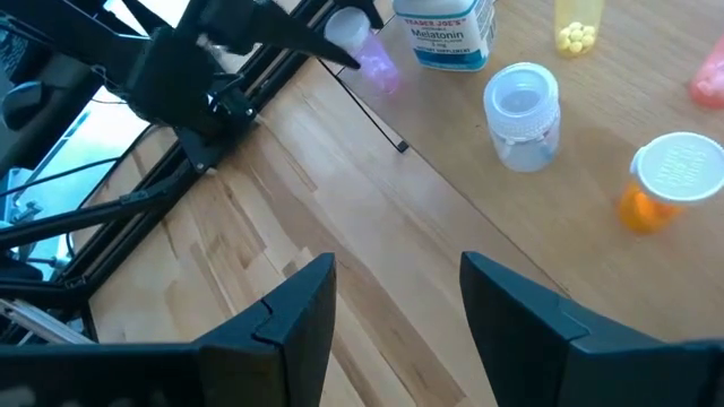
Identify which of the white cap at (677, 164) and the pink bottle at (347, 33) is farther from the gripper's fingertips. the pink bottle
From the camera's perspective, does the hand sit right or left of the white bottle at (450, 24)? left
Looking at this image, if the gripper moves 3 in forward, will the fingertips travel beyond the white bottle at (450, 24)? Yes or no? no
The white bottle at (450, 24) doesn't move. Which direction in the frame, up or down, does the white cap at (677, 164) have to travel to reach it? up
